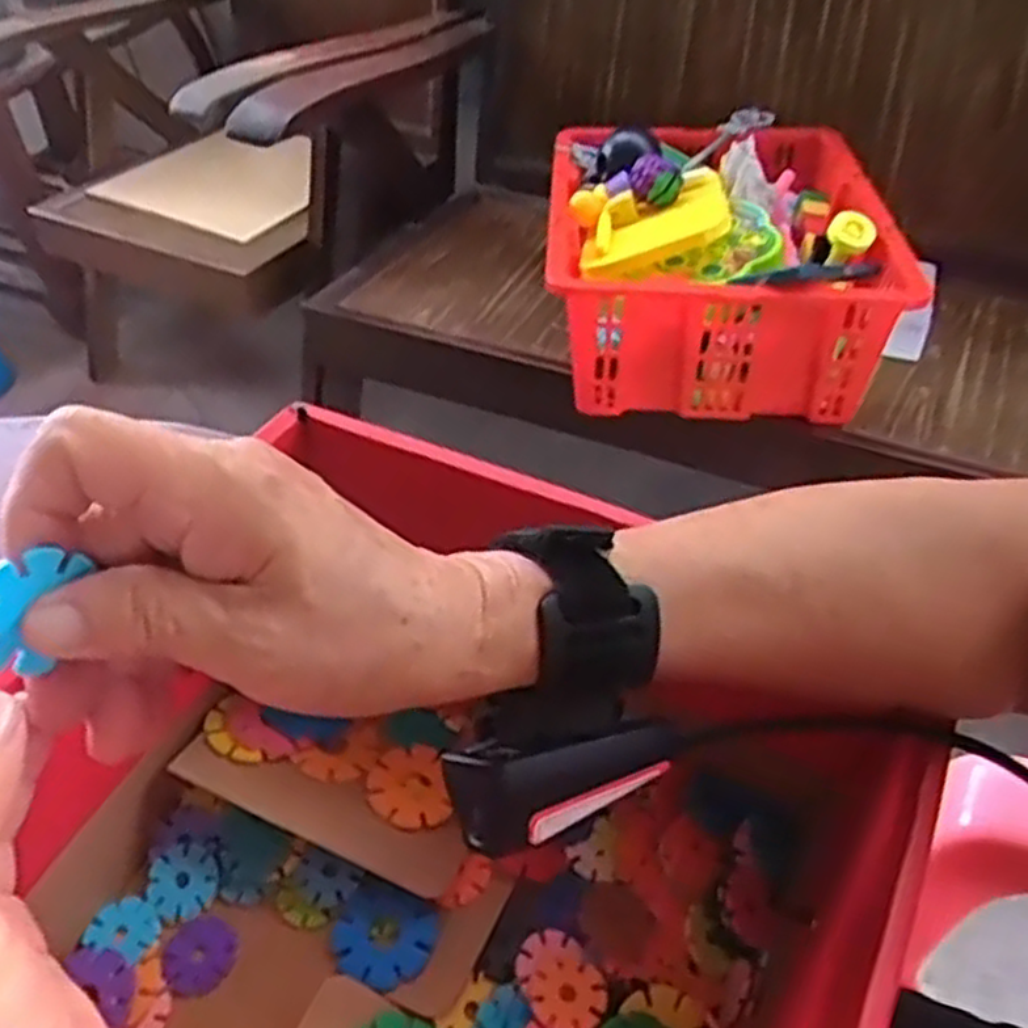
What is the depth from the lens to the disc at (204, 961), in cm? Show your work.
Edge pixels: (199, 915), (199, 997)
Physical size across the view ≈ 3.5 cm
Apparent size = 997 − 915 = 82 px
Focal length ≈ 970 px
Depth = focal length × physical size / apparent size = 970 × 3.5 / 82 = 41.4 cm
